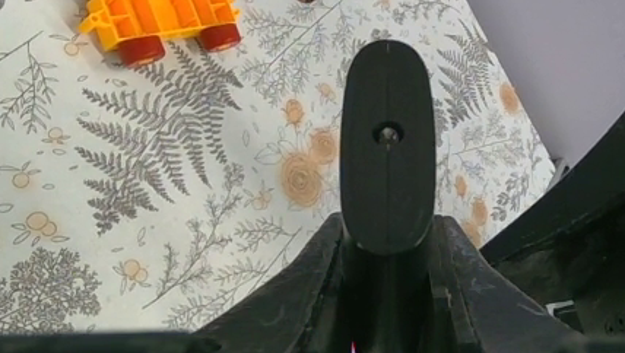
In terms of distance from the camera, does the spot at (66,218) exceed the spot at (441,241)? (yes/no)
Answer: yes
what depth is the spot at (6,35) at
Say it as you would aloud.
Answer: thirty-nine centimetres
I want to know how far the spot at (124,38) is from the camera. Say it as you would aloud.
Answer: forty-one centimetres
